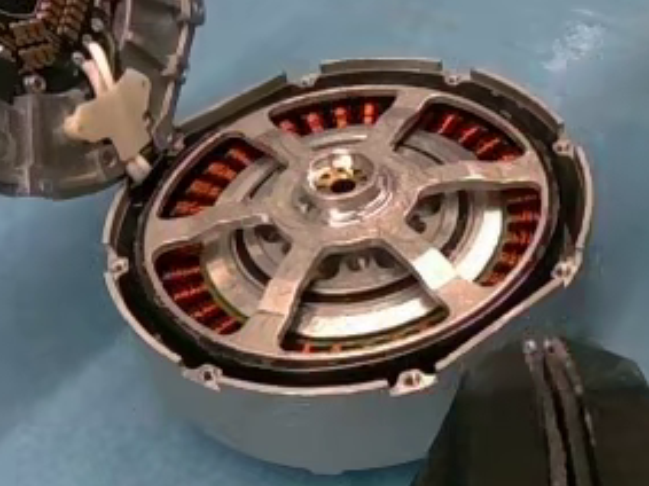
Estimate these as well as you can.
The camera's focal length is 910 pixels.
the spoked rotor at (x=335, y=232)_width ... 0.077 m
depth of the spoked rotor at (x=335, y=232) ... 0.163 m
